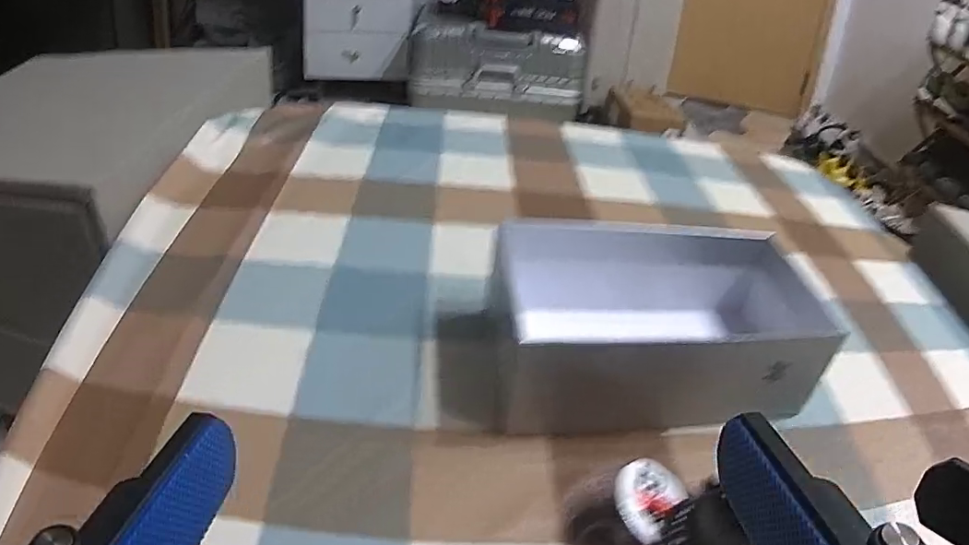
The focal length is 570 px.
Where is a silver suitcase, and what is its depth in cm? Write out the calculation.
Position in the image: (477, 68)
Edges: (412, 57), (582, 74)
Apparent size = √((582 - 412)² + (74 - 57)²) = 171 px
Physical size ≈ 46.3 cm
Depth = focal length × physical size / apparent size = 570 × 46.3 / 171 = 154.3 cm
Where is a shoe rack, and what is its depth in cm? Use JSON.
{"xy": [943, 64], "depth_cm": 123.0}
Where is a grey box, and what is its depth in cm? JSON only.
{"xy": [600, 351], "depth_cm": 23.8}
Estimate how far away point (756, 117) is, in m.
2.188
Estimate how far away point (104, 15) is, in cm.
147.7
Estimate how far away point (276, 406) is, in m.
0.266
